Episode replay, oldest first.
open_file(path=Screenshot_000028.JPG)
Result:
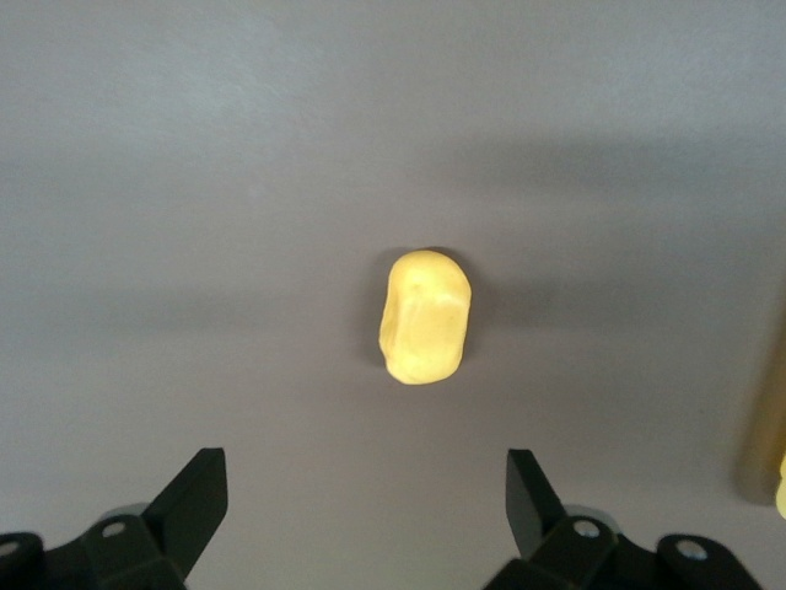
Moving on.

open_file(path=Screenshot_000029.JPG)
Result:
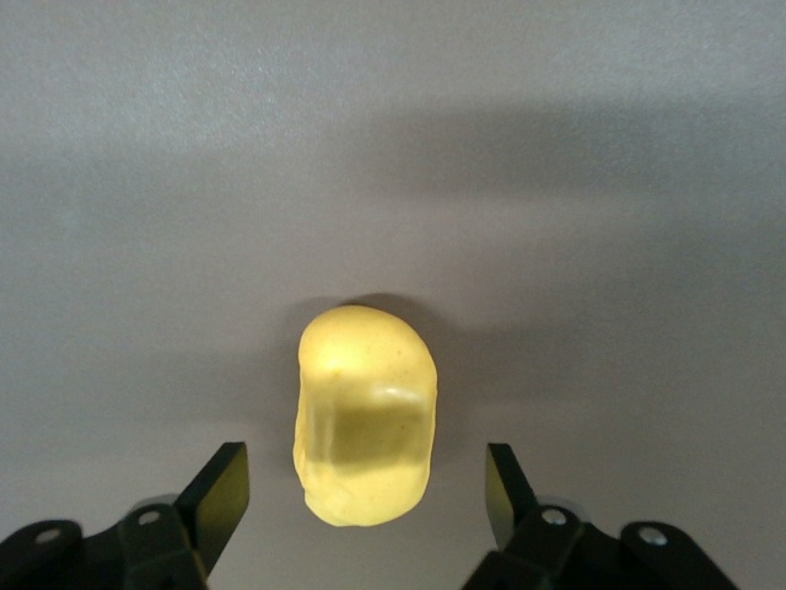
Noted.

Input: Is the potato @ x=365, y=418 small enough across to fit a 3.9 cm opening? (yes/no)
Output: No
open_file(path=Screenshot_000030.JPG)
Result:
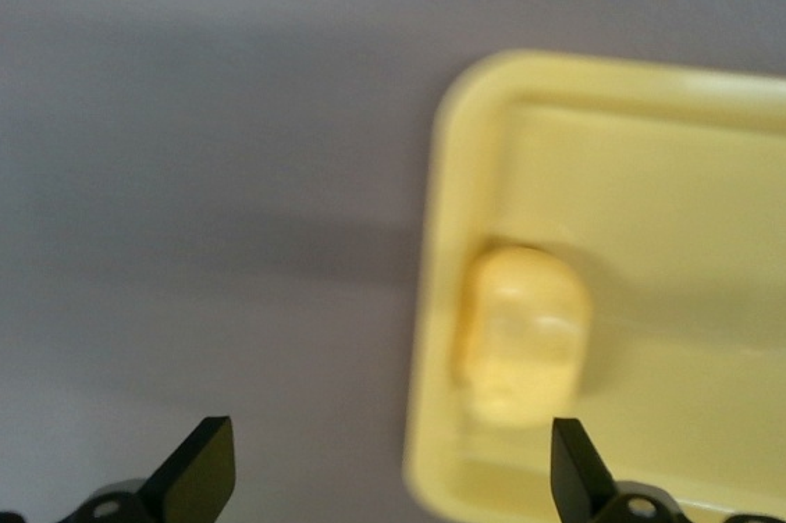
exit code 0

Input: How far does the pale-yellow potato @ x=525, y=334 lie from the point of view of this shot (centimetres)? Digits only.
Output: 25.1
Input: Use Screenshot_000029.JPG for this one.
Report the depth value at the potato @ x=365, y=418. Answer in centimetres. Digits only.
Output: 17.0
